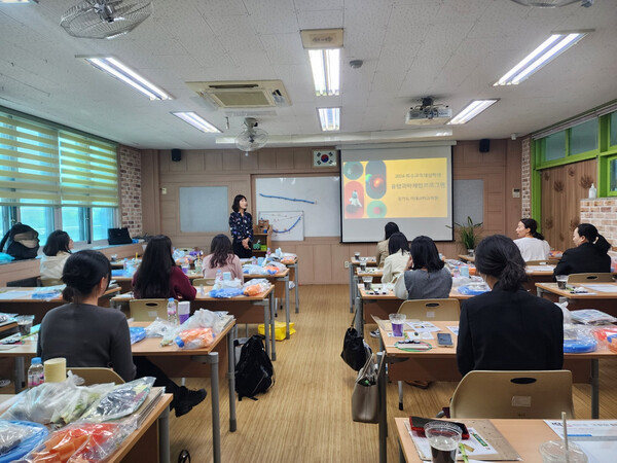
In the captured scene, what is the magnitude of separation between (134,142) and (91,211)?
5.05 feet

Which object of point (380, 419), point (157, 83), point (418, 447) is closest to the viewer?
point (418, 447)

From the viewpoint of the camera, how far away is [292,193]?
26.2 ft

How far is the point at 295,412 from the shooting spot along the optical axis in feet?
9.47

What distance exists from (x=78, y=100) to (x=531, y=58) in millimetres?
4942

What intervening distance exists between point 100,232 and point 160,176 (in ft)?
5.80

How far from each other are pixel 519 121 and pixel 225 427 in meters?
6.10

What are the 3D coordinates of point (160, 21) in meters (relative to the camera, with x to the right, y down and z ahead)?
(-1.07, -1.52, 2.74)

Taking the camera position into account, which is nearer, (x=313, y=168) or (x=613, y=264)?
(x=613, y=264)

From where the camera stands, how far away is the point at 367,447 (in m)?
2.43

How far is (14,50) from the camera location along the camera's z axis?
3.19 m

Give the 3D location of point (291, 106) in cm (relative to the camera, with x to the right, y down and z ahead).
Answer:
(-23, -166, 503)

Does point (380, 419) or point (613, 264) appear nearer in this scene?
point (380, 419)

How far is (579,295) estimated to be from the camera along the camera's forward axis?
3.23 m

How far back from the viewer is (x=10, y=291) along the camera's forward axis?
3.98m

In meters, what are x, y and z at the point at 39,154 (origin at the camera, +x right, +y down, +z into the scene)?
(-3.73, -1.06, 5.26)

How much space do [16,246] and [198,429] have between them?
11.9 ft

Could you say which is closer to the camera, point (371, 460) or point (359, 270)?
point (371, 460)

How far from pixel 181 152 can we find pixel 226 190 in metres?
1.24

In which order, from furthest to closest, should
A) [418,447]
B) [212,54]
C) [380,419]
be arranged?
[212,54]
[380,419]
[418,447]

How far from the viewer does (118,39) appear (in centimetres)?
301

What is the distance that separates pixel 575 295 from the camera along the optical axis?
324cm

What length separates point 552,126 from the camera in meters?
6.37
